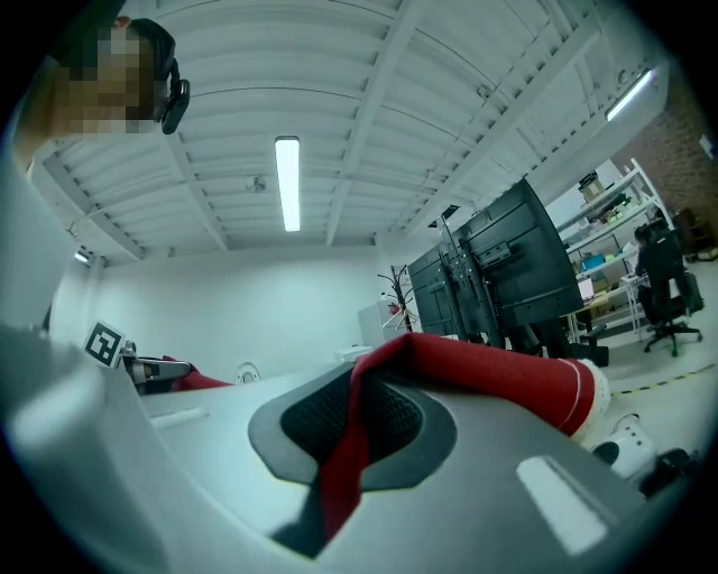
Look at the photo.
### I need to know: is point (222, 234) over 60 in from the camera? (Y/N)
Y

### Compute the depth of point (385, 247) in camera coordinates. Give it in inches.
I'd say 114.7 in.

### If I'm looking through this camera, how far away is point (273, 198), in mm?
Close to 1788 mm.

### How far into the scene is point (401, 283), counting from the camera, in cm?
Close to 271.7 cm.

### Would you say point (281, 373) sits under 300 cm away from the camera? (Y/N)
Y

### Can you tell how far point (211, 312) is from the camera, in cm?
Roughly 183.0 cm.

